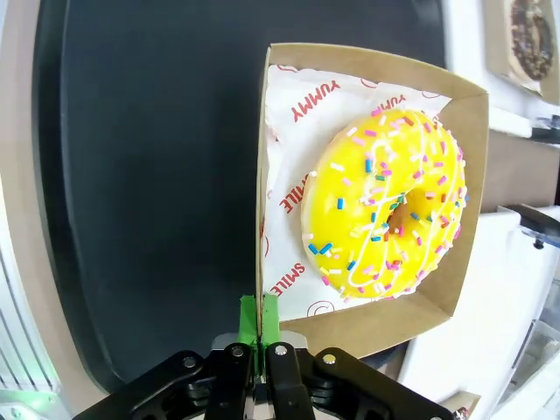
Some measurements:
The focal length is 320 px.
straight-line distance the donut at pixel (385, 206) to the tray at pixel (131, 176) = 0.134 m
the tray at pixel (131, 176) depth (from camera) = 0.163 m
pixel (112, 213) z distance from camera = 0.165 m
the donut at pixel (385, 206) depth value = 0.117 m
